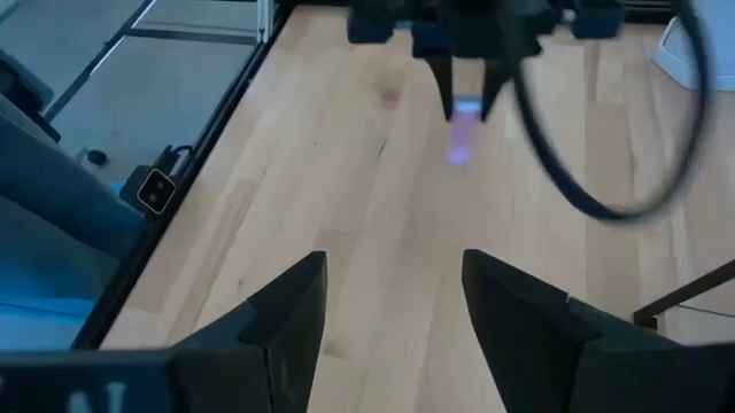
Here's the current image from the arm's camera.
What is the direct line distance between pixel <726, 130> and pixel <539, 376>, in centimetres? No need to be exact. About 54 cm, straight-line.
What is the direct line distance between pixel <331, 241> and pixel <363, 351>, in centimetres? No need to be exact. About 12 cm, straight-line.
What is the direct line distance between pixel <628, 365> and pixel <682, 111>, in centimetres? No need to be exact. About 55 cm, straight-line.
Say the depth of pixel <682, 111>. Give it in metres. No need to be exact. Depth: 0.45 m.
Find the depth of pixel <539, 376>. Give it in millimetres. It's about 74 mm away.
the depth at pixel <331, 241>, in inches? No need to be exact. Roughly 17 in from the viewpoint.
